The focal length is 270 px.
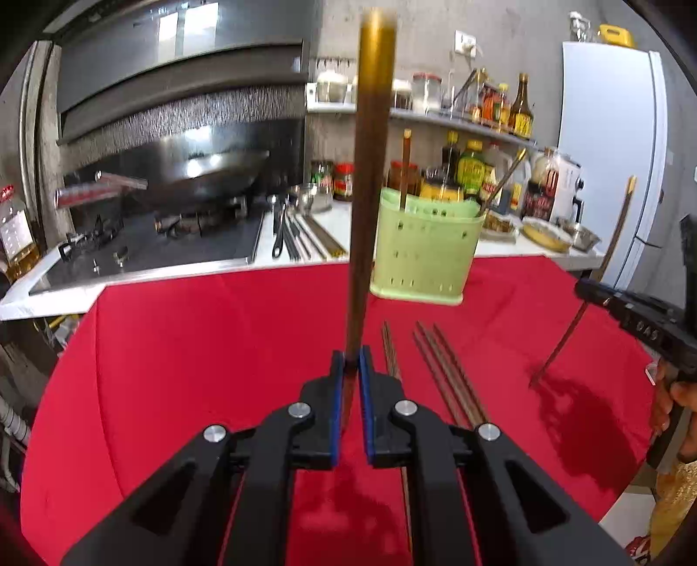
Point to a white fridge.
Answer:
(610,152)

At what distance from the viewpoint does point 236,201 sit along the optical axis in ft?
1.868

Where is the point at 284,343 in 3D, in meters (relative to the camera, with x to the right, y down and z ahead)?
(-0.071, 0.056, 0.293)

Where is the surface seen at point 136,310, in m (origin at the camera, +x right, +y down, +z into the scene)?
(-0.321, 0.025, 0.314)

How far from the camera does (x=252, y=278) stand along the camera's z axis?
1.298 ft

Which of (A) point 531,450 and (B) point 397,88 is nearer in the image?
(A) point 531,450

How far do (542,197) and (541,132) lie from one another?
0.403 m

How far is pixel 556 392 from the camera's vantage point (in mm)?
232

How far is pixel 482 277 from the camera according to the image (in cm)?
43.6

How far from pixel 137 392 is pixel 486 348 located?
16.18 inches

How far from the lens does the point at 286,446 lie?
0.064 metres

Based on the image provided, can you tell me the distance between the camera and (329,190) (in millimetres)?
696

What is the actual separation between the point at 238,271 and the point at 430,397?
338 mm

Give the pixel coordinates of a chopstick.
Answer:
(366, 183)

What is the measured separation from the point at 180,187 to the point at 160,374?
1.087 ft

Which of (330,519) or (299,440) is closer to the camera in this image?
(299,440)

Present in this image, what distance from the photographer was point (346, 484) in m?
0.171

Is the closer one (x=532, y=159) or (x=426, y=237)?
(x=426, y=237)

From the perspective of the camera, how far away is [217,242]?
48.8 centimetres
